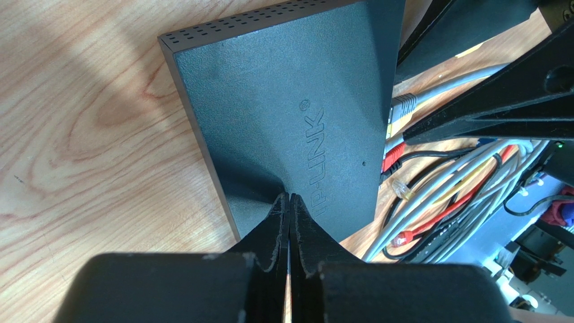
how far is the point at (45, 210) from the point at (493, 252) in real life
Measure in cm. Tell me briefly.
Roughly 95.6 centimeters.
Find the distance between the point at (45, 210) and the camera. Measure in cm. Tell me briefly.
11.7 centimeters, roughly.
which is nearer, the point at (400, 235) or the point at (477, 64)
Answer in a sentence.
The nearer one is the point at (477, 64).
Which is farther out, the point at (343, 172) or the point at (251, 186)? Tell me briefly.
The point at (343, 172), by depth.
